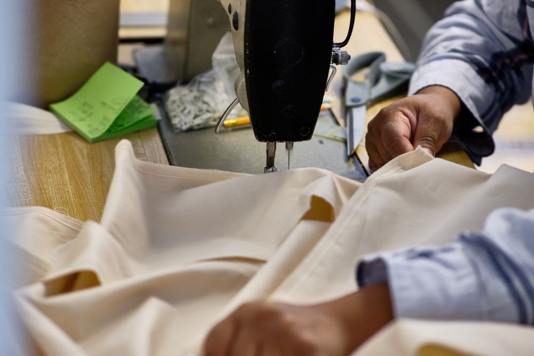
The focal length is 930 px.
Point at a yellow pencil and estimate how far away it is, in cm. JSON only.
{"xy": [247, 119], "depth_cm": 100.7}
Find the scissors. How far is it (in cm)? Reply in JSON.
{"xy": [370, 89], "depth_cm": 107.0}
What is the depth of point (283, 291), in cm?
71.1
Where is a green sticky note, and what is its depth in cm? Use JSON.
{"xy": [106, 106], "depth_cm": 100.5}
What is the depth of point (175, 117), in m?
1.010
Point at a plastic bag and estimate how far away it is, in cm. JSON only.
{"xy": [206, 92], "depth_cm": 104.4}
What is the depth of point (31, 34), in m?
0.970
